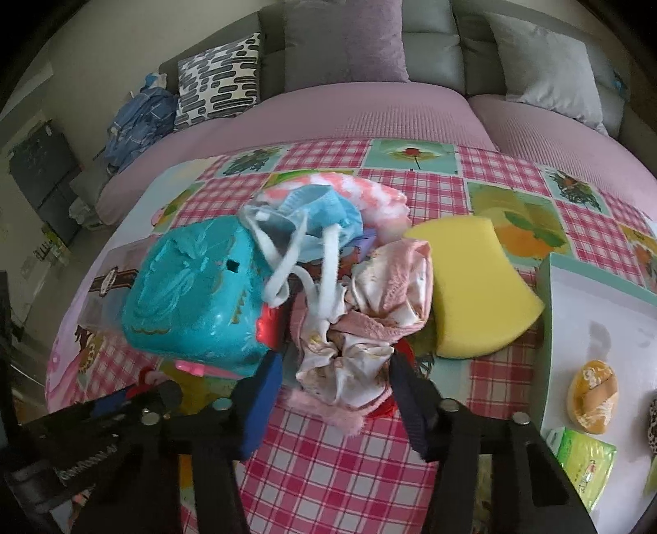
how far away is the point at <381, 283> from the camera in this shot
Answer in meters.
0.120 meters.

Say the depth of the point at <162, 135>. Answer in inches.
32.6 inches.

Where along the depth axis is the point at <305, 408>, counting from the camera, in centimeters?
11.8 centimeters.

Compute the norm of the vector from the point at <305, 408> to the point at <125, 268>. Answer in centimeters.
19.9 centimeters.

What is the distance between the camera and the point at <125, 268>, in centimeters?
17.1 centimeters.

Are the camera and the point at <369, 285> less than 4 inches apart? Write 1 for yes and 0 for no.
0

